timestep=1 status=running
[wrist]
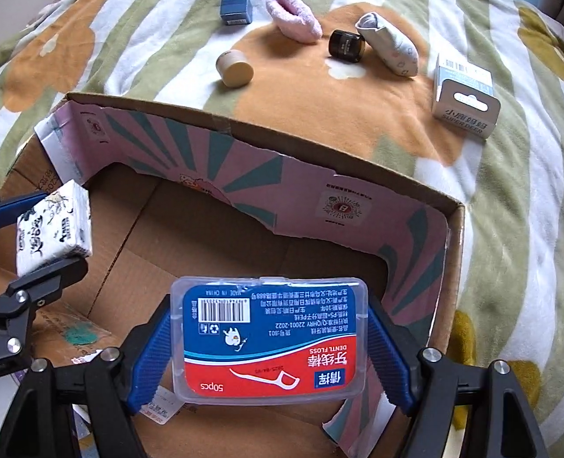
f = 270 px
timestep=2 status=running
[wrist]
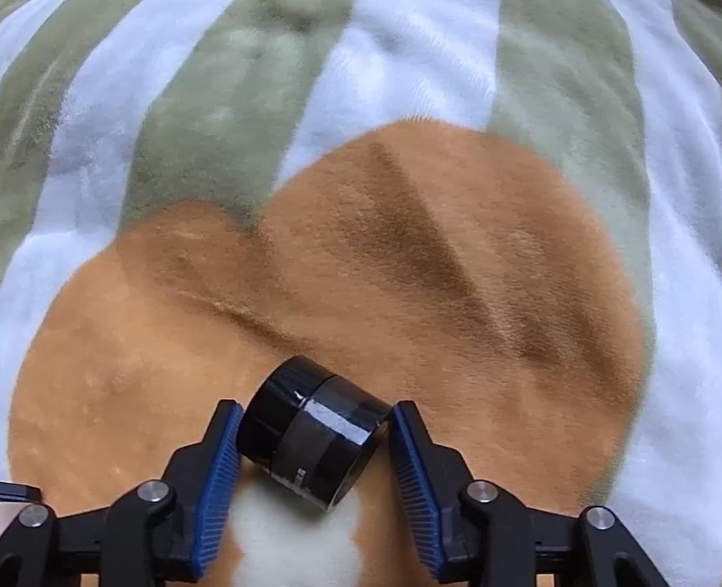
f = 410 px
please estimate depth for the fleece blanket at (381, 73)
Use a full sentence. The camera is separated from the fleece blanket at (381, 73) by 15.0cm.
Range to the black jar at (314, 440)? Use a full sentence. The distance from the camera to the black jar at (314, 440) comes out to 10.1cm.
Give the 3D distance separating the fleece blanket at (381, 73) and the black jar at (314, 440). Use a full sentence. From the fleece blanket at (381, 73) to the black jar at (314, 440) it is 13.9cm.
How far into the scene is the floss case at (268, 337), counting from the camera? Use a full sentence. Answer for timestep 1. The estimated depth of the floss case at (268, 337) from the camera is 8.7cm.
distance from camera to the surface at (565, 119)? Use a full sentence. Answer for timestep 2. The z-distance from the camera to the surface at (565, 119) is 14.5cm.
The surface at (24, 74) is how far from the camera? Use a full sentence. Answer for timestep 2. Measured from the camera, the surface at (24, 74) is 15.6cm away.
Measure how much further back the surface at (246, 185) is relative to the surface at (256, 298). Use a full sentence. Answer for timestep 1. The distance from the camera to the surface at (246, 185) exceeds that to the surface at (256, 298) by 6.8cm.
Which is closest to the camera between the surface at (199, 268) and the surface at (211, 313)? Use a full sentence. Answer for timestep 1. Of the surface at (199, 268) and the surface at (211, 313), the one in front from the camera's view is the surface at (211, 313).
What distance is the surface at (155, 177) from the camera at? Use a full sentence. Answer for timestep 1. Measured from the camera, the surface at (155, 177) is 20.1cm away.
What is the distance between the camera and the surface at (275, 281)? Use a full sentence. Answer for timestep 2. In camera coordinates, the surface at (275, 281) has a depth of 13.6cm.
